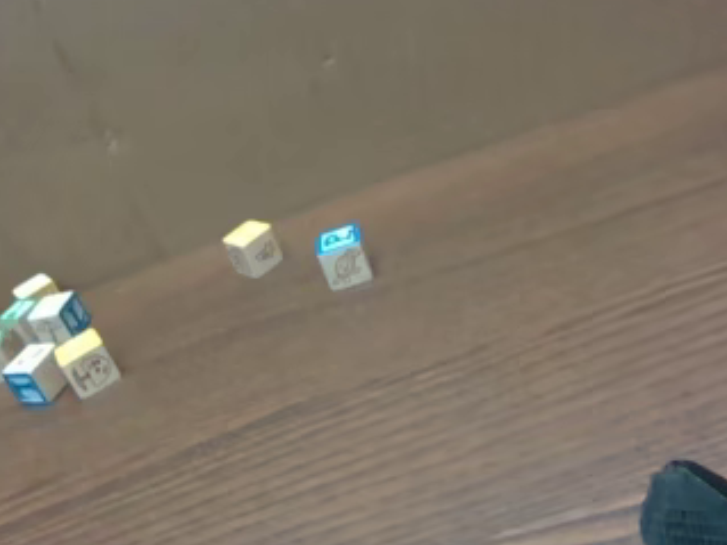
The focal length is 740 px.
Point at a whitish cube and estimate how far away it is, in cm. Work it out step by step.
Pixel: (338, 242)
Opposite edges: (336, 229), (349, 285)
Size in the image = √((349 − 336)² + (285 − 229)²) = 57 px
Actual size ≈ 3.8 cm
Depth = focal length × actual size ÷ size in the image = 740 × 3.8 ÷ 57 = 49.3 cm
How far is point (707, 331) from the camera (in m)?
0.344
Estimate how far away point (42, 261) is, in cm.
68.1
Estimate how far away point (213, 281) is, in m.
0.575
